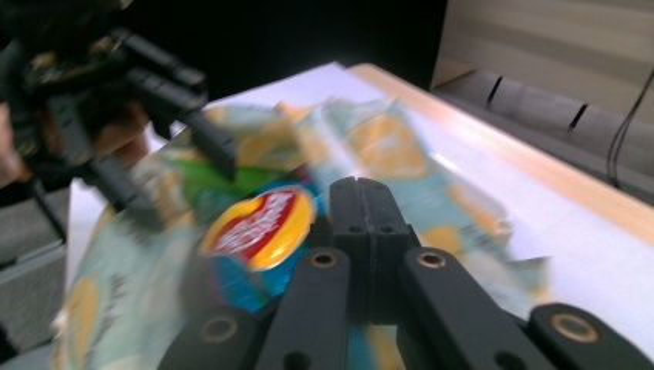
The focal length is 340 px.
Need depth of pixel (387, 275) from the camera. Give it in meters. around 0.080 meters
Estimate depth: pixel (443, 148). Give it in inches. around 18.0 inches
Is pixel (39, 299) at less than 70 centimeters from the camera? no
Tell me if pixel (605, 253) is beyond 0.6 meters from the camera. no
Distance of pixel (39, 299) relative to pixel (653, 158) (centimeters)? around 238.4 centimeters
